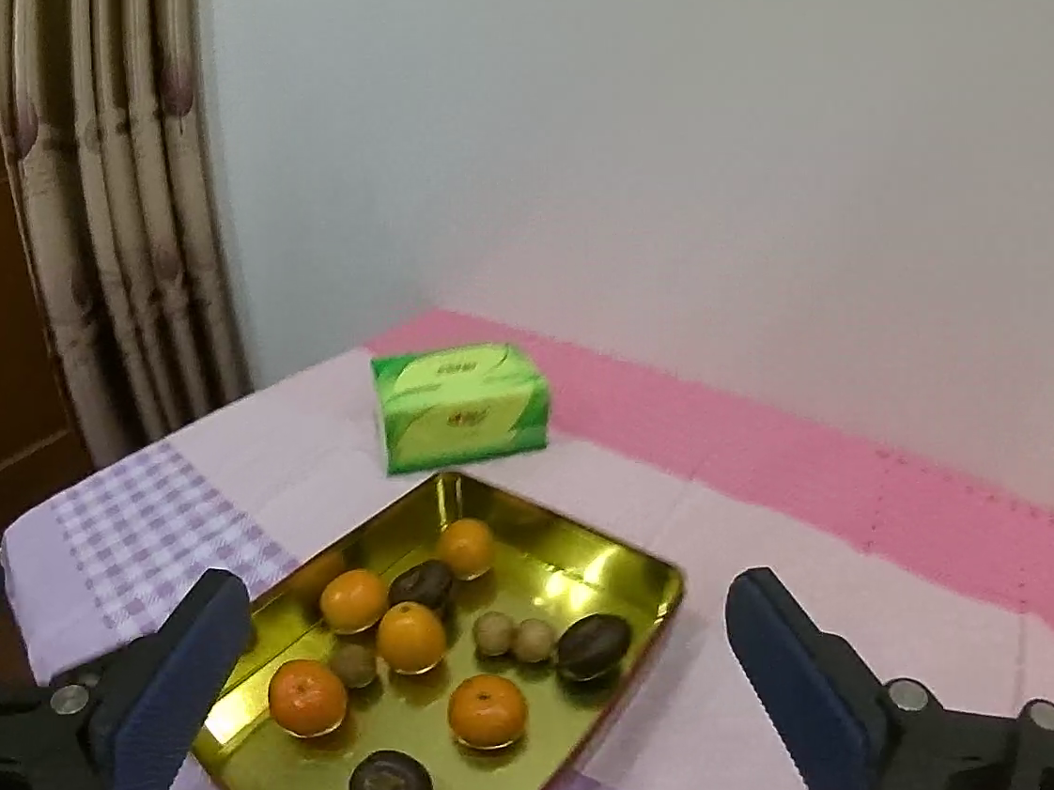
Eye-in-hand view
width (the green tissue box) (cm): 13
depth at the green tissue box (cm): 44
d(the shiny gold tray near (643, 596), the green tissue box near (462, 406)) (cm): 20
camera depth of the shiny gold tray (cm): 32
